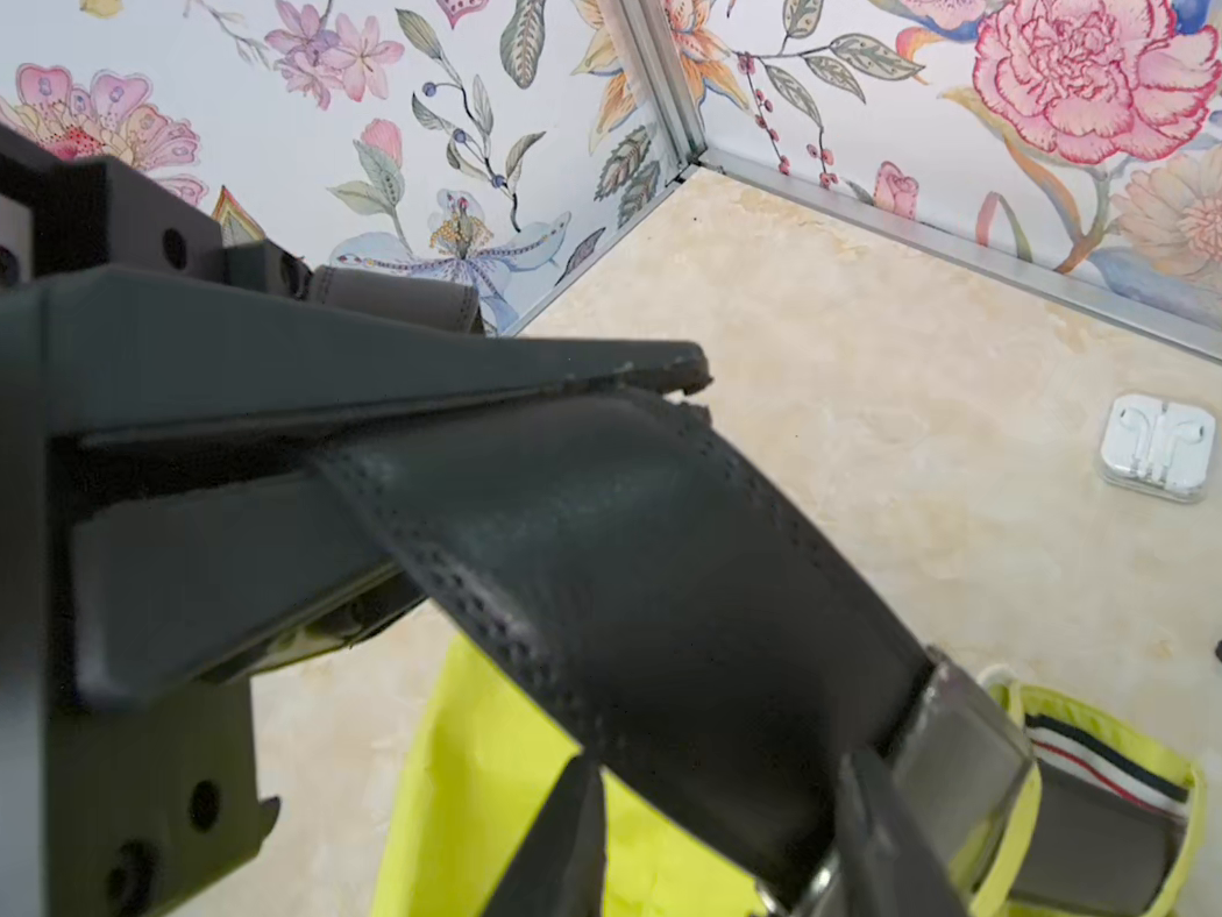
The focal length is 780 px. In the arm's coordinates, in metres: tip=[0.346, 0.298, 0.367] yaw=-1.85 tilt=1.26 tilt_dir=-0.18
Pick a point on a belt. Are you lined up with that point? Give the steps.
Belt: pixel (655, 611)
Spot straight below the gripper: (723, 805)
Offset right in the picture ≈ 0.000 m
Offset up in the picture ≈ 0.011 m
Picture right, in the arm's axes = (cos(yaw), sin(yaw)) = (cos(-1.85), sin(-1.85)) = (-0.276, -0.961)
Picture up, in the arm's axes = (-sin(yaw), cos(yaw)) = (0.961, -0.276)
Move = offset right · picture right + offset up · picture up = 0.000 · (-0.276, -0.961) + 0.011 · (0.961, -0.276) = (0.011, -0.003) m
Goal = tip + move = (0.346, 0.298) + (0.011, -0.003) = (0.357, 0.295) m
Distance to move = √(0.011² + (-0.003)²) = 0.011 m
Lined up (within 0.02 m)? 0.011 < 0.02, so yes
